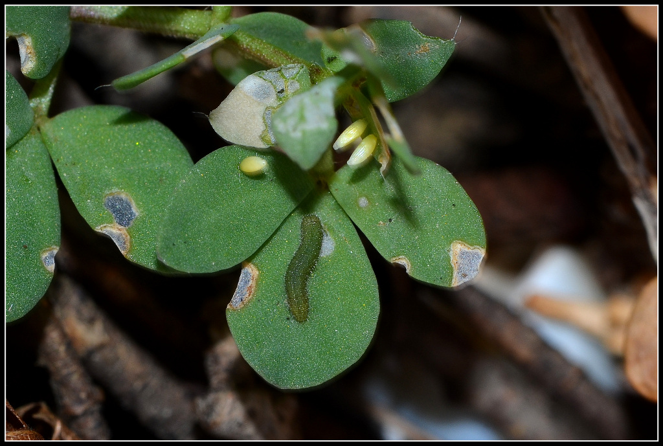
Is distance camera to the plant stem at column 191, row 30 smaller than 20 millimetres? (yes/no) no
What's the camera's distance to the brown twig at column 611, row 110? ~47 millimetres
how far away is the green plant at column 247, row 178 from the camera in this shot ~36 millimetres
